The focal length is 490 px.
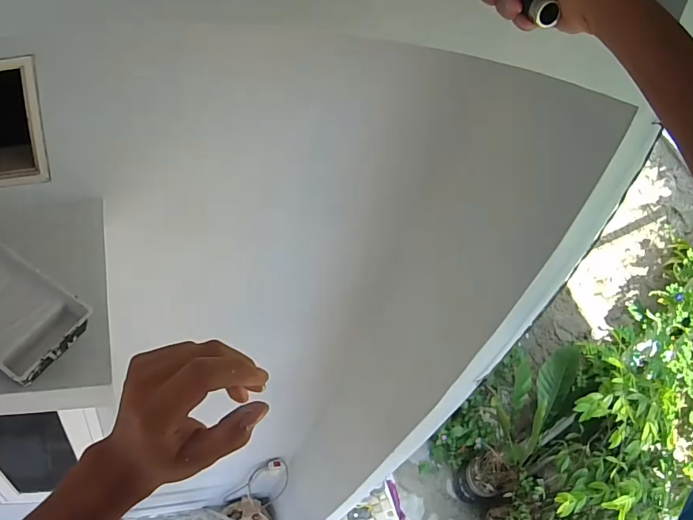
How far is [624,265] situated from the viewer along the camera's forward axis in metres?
2.384

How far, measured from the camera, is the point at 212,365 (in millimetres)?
260

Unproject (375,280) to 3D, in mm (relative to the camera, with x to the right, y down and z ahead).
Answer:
(72, 49, 1209)

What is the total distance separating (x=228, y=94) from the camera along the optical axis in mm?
718

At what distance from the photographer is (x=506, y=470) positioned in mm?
2761

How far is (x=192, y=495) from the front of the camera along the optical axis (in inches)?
95.39

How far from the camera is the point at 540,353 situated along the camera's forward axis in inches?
120.50

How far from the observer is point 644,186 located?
2.179 m

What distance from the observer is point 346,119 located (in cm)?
78.8

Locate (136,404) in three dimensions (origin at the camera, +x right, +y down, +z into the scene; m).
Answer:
(-0.119, 0.084, 0.253)

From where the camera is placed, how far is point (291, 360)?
151.0 cm
